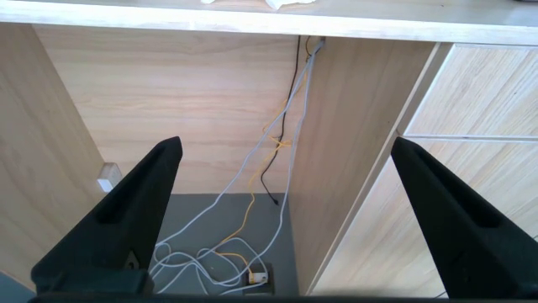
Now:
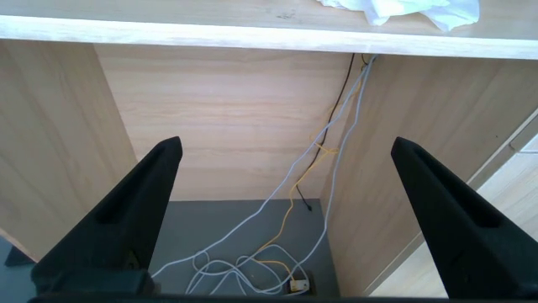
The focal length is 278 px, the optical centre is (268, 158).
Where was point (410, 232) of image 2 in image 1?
[339, 222]
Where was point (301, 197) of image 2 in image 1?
[266, 191]
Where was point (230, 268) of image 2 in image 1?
[190, 260]
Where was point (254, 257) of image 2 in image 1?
[215, 250]
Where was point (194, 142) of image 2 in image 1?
[154, 135]
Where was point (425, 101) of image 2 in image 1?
[348, 90]
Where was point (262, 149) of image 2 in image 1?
[222, 142]
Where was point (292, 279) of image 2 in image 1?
[250, 272]
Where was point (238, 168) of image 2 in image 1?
[201, 161]
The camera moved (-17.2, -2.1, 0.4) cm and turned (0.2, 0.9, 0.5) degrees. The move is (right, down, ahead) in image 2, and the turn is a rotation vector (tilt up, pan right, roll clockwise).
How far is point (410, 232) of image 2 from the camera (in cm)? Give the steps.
Same point in image 1: (339, 222)
Lens distortion: small
Corrected for the turn = (339, 222) rotated by (-0.2, -0.9, -0.5) degrees = (335, 222)
Parallax in x = 335 − 410 = -75 px
Pixels from centre = 335 − 268 = 67 px
Depth = (focal length × move right − pixels from centre × move ahead) / parallax = (278 × (-17.2) − 67 × 0.4) / (-75) = (-4781.6 − 26.8) / (-75) = -4808.4 / (-75) = 64.1 cm
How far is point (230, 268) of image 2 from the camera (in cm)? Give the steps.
Same point in image 1: (190, 260)
Lens distortion: small
Corrected for the turn = (190, 260) rotated by (-0.2, -0.9, -0.5) degrees = (186, 262)
Parallax in x = 186 − 230 = -44 px
Pixels from centre = 186 − 268 = -82 px
Depth = (focal length × move right − pixels from centre × move ahead) / parallax = (278 × (-17.2) − (-82) × 0.4) / (-44) = (-4781.6 − (-32.8)) / (-44) = -4748.8 / (-44) = 107.9 cm
